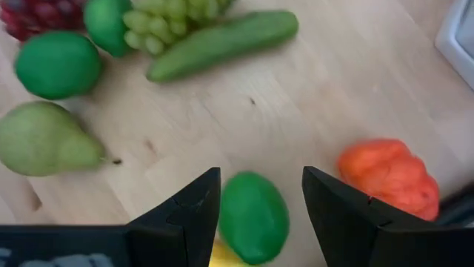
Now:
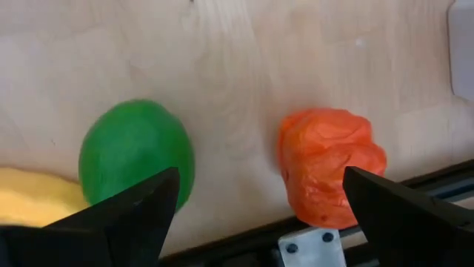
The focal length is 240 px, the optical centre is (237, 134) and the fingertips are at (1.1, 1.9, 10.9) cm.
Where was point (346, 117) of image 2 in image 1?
[381, 142]
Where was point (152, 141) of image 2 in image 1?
[258, 195]
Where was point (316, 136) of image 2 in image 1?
[363, 160]
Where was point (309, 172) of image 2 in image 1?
[367, 186]
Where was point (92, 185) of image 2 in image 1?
[229, 233]
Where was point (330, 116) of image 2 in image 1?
[369, 145]
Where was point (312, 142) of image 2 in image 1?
[362, 166]
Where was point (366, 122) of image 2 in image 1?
[397, 141]
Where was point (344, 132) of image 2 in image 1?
[381, 152]
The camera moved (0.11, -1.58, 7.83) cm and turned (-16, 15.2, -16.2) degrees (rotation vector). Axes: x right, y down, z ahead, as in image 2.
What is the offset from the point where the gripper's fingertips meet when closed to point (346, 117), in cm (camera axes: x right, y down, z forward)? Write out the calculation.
In image 1: (381, 142)
Lens distortion: small
With the camera's turn undone = (381, 142) rotated by (16, -15.2, 16.2) degrees = (308, 105)
Parallax in x = 308 - 346 = -38 px
Pixels from centre = 308 - 237 = 71 px
Depth = (focal length · move right - pixels from centre · move ahead) / parallax = (240 · 0.11 - 71 · 7.83) / (-38) = (26.4 - 555.93) / (-38) = -529.53 / (-38) = 13.9 cm
Right of the camera = (x - centre x) · depth / focal length = (346 - 237) · 13.9 / 240 = 6.3 cm
Down from the camera = (y - centre y) · depth / focal length = (117 - 134) · 13.9 / 240 = -1.0 cm
Offset = (right, down, depth) - fingertips = (6.3, -1.0, 13.9) - (1.1, 1.9, 10.9) = (5.2, -2.9, 3.0) cm
Between the fingers? no
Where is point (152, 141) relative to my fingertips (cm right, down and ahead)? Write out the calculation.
In image 1: (258, 195)
Lens distortion: small
With the camera's turn undone = (258, 195) rotated by (16, -15.2, 16.2) degrees = (186, 122)
Parallax in x = 186 - 152 = 34 px
Pixels from centre = 186 - 237 = -51 px
Depth = (focal length · move right - pixels from centre · move ahead) / parallax = (240 · 0.11 - (-51) · 7.83) / 34 = (26.4 - (-399.33)) / 34 = 425.73 / 34 = 12.5 cm
Right of the camera = (x - centre x) · depth / focal length = (152 - 237) · 12.5 / 240 = -4.4 cm
Down from the camera = (y - centre y) · depth / focal length = (141 - 134) · 12.5 / 240 = 0.4 cm
Offset = (right, down, depth) - fingertips = (-4.4, 0.4, 12.5) - (1.1, 1.9, 10.9) = (-5.5, -1.5, 1.6) cm
Between the fingers? no
